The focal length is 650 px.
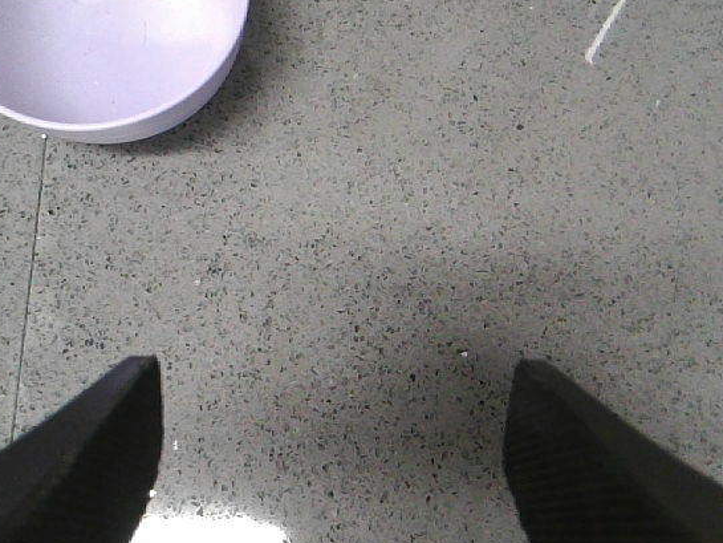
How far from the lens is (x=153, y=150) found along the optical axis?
1.052 feet

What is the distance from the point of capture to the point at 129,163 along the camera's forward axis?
1.045 ft

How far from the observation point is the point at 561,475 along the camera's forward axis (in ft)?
0.330

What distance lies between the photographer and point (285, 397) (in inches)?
11.70

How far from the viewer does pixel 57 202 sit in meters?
0.312

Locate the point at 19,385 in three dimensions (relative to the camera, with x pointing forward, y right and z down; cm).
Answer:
(29.2, -15.2, 5.1)

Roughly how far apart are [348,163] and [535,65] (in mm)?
114

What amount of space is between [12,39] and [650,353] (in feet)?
1.089

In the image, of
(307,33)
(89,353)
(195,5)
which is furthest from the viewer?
(307,33)

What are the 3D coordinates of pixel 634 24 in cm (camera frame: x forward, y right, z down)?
(35.7, 14.7, -13.4)

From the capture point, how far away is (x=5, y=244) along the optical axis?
30.6 centimetres

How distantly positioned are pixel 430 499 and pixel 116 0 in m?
0.282

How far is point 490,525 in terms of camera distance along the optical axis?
0.290m

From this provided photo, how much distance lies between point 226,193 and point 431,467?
0.524 ft

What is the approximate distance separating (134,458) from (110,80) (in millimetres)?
261

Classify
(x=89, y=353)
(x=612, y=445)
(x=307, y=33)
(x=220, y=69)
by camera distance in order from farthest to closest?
(x=307, y=33)
(x=89, y=353)
(x=220, y=69)
(x=612, y=445)

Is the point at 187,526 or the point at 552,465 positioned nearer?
the point at 552,465

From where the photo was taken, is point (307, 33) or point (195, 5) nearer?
point (195, 5)

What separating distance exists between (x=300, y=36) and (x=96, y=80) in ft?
0.348

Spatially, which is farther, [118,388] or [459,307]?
[459,307]

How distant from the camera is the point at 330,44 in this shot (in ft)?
1.125

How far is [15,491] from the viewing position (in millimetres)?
73

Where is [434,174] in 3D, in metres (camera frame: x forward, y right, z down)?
(0.328, 0.036, -0.049)
